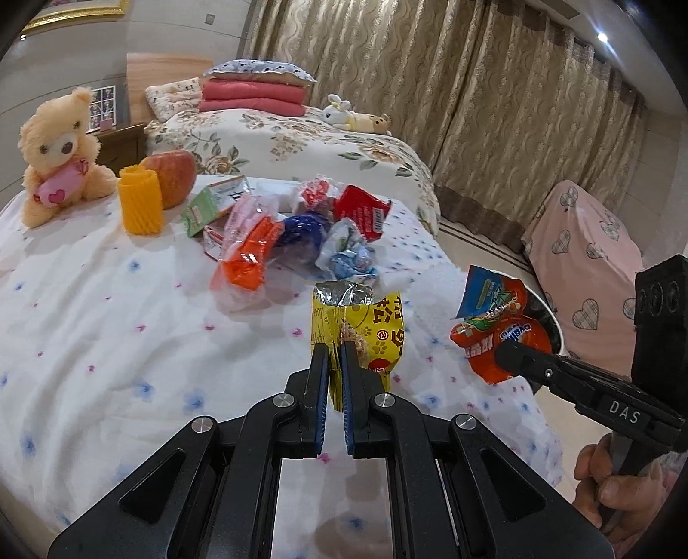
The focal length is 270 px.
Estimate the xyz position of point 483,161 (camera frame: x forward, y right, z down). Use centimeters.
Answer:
(163.7, 116.4, -92.3)

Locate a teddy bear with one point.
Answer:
[56, 155]

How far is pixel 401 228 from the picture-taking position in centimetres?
39.7

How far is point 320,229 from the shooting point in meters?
0.237

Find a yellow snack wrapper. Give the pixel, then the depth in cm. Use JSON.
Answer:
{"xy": [366, 327], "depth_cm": 12.9}

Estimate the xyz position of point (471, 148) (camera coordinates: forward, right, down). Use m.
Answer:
(1.608, 1.057, -1.011)

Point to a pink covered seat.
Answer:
(589,241)

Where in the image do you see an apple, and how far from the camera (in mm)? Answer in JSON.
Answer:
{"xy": [170, 174], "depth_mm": 271}

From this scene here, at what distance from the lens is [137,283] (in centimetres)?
19.7

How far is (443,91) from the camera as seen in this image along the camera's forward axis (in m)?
1.456

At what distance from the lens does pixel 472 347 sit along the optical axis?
0.154 metres

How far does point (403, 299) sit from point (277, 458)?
22.3 centimetres

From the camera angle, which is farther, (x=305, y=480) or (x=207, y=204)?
(x=207, y=204)

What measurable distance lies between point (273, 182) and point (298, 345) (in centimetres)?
33.5

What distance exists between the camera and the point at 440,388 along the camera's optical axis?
0.187m

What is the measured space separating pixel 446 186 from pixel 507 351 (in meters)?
2.044

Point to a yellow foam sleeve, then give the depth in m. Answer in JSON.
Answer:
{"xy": [140, 200], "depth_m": 0.228}

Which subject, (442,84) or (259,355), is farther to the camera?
(442,84)

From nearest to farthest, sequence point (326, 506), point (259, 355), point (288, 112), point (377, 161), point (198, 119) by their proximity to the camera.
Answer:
1. point (326, 506)
2. point (259, 355)
3. point (377, 161)
4. point (198, 119)
5. point (288, 112)

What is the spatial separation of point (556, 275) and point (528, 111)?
1239 millimetres

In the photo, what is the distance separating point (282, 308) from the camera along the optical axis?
219 mm

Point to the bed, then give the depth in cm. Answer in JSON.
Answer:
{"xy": [165, 322], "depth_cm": 17.8}

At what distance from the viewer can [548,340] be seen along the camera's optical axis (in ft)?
0.417
